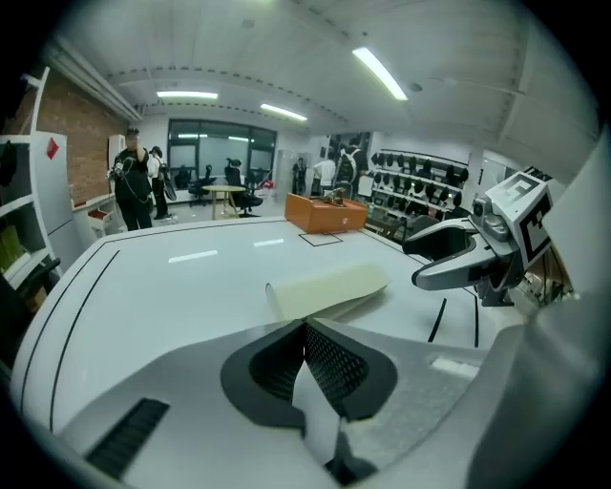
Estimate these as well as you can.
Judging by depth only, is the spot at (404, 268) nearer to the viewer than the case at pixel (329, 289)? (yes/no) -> No.
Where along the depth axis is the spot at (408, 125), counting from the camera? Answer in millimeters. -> 2397 millimeters.
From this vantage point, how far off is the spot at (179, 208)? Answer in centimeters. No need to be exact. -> 322 centimeters.
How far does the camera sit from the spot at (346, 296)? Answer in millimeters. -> 148 millimeters.
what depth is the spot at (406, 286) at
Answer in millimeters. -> 222 millimeters.
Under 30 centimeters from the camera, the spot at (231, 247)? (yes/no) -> Yes.
